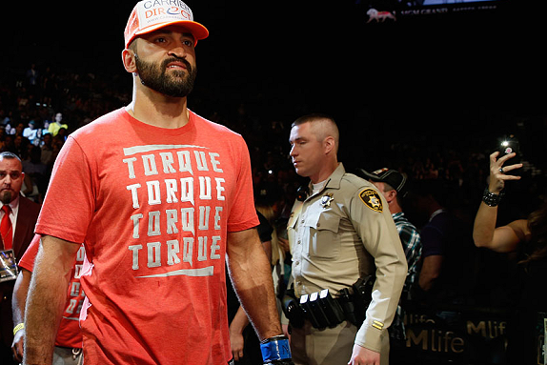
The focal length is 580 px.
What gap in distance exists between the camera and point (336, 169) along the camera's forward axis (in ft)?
11.4

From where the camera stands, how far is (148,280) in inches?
70.5

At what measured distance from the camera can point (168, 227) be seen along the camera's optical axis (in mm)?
1834

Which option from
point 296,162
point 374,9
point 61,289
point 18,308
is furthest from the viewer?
point 374,9

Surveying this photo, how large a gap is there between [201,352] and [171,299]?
197 millimetres

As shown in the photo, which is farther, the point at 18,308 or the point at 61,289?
the point at 18,308

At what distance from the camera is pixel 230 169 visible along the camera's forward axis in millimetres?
2056

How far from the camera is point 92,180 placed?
1.81 meters

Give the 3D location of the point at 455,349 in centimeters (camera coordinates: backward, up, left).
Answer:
(-415, -117, -127)

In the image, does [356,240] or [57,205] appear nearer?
[57,205]

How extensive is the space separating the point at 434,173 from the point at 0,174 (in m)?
9.89

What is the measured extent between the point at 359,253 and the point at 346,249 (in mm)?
79

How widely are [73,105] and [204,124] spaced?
12786 millimetres

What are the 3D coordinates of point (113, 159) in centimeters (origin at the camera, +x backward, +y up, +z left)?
(-182, 7, 50)

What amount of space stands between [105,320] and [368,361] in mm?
1515

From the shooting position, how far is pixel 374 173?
4.35 metres

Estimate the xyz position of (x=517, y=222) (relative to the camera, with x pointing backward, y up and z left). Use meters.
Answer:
(-3.51, -0.24, -1.45)

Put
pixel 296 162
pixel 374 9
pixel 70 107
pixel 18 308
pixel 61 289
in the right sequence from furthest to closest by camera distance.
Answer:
1. pixel 374 9
2. pixel 70 107
3. pixel 296 162
4. pixel 18 308
5. pixel 61 289

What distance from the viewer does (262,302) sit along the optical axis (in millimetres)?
2071

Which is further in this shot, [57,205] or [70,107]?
[70,107]

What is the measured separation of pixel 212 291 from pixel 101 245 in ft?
1.27

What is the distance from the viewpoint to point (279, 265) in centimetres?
519

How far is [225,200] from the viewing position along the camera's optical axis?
1993 mm
